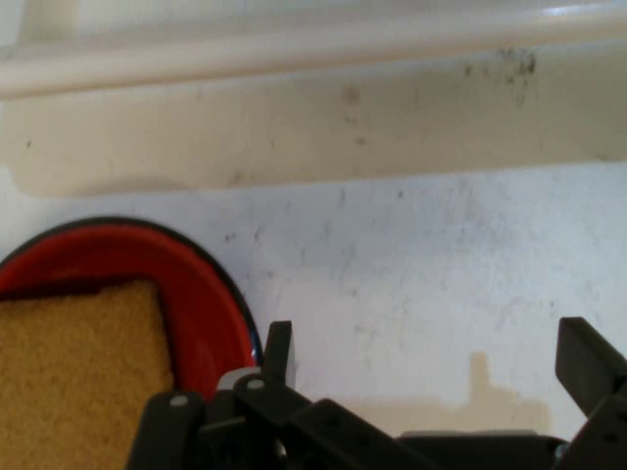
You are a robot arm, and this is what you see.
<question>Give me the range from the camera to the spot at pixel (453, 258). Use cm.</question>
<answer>30.1</answer>
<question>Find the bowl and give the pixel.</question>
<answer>(205, 313)</answer>
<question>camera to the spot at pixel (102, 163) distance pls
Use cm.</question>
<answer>33.9</answer>
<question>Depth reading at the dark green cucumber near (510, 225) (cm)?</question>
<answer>Not in the image</answer>
